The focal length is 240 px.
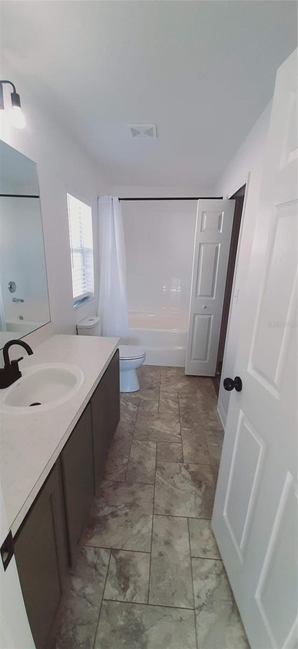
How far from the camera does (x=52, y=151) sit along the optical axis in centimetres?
168

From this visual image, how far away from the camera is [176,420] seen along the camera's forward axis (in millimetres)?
2199

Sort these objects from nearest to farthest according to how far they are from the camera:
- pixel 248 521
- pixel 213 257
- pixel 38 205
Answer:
pixel 248 521, pixel 38 205, pixel 213 257

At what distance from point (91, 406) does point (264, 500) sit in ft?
2.65

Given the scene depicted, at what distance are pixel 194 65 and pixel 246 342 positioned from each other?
139 centimetres

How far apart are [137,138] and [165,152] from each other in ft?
1.24

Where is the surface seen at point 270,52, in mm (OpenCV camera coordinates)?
(561, -1257, 1101)

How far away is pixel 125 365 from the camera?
2.42m

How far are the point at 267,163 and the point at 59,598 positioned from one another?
1804mm

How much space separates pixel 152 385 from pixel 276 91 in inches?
98.1

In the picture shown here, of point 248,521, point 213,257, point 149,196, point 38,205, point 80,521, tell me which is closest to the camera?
point 248,521

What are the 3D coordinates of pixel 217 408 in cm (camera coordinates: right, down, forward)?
(68, 83, 238)

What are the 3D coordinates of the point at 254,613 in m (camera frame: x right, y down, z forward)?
(0.39, 1.06, 0.88)

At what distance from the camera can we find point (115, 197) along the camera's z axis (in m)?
2.79

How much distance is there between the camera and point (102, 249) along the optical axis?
2906 mm

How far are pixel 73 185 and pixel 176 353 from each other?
220cm

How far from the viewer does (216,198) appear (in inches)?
103

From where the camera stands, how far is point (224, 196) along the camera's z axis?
2529 millimetres

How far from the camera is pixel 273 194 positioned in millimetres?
805

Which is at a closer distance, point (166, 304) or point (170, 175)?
point (170, 175)

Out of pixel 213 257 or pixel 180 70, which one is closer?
pixel 180 70

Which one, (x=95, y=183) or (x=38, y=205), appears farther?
(x=95, y=183)

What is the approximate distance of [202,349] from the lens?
2.90 m
